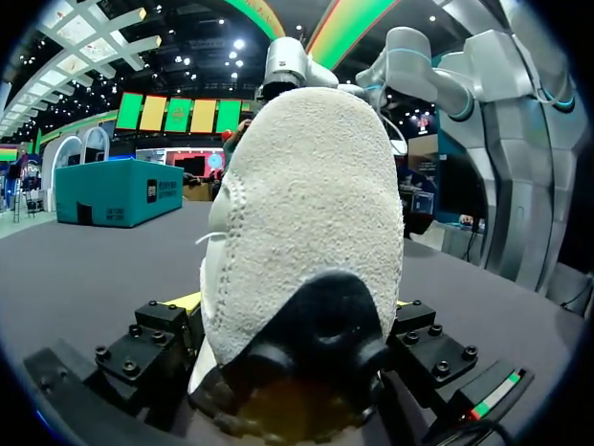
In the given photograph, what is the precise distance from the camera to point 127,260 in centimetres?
18.1

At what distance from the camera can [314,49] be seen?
3414 mm

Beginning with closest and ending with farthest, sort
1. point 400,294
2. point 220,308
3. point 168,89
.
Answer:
point 220,308
point 400,294
point 168,89

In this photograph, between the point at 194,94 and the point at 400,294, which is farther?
the point at 194,94

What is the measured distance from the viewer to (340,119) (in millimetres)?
59

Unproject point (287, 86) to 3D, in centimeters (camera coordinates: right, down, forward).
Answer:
(-1.6, -24.1, 30.0)

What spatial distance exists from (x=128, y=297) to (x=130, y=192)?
0.289m

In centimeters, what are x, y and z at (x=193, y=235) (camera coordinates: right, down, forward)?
(-18.1, 2.3, 32.3)

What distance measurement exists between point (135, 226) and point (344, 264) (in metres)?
0.446

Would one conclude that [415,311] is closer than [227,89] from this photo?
Yes

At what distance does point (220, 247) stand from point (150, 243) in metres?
0.284

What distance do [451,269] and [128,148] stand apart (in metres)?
6.212

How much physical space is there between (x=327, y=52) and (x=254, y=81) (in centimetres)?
212.0

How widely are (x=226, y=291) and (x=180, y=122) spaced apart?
564.8 cm

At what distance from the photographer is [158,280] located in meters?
0.158

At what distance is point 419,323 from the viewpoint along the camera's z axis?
6.4 centimetres

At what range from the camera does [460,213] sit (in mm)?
961

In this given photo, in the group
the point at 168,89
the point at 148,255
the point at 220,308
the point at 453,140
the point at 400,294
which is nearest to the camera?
the point at 220,308

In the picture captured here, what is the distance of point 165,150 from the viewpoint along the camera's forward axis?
4.108 metres

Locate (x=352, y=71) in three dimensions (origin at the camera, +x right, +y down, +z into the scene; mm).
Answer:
(1479, -3978, 4084)

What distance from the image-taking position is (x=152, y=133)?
12.822 feet

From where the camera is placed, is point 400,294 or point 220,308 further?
point 400,294

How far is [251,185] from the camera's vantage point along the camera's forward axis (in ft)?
0.184
